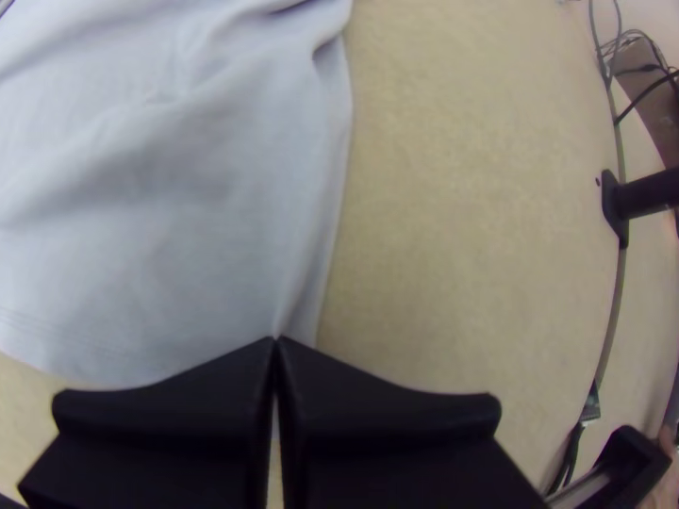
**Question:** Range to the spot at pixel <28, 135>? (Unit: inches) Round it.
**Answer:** Looks like 4 in.

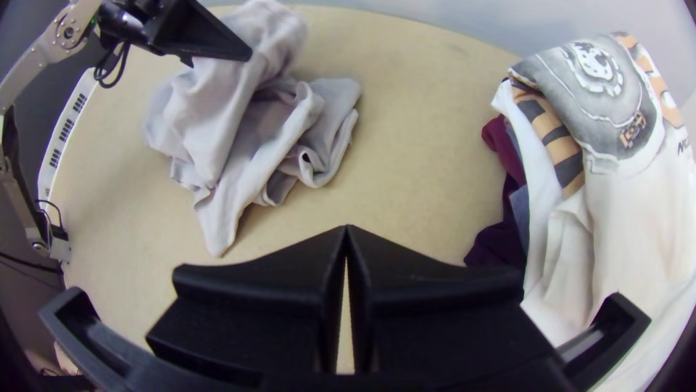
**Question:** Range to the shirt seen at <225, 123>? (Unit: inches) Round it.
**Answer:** Looks like 9 in.

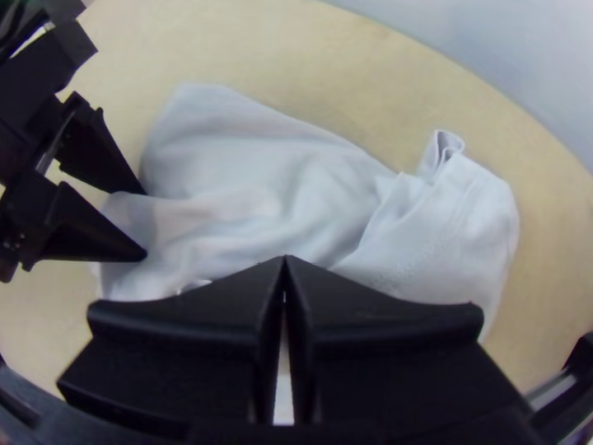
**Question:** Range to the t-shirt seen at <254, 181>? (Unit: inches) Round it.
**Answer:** Looks like 7 in.

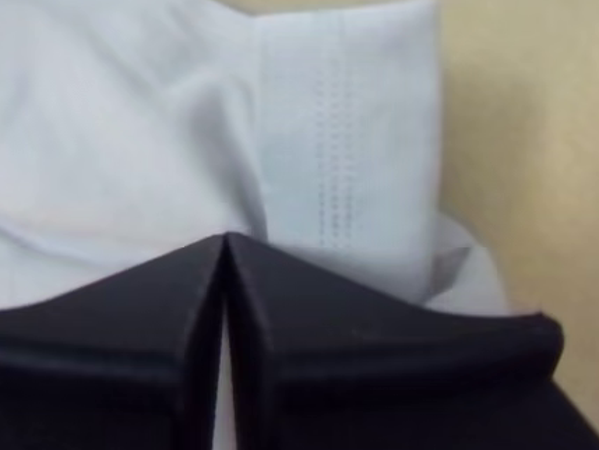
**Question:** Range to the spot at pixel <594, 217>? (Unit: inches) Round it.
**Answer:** Looks like 7 in.

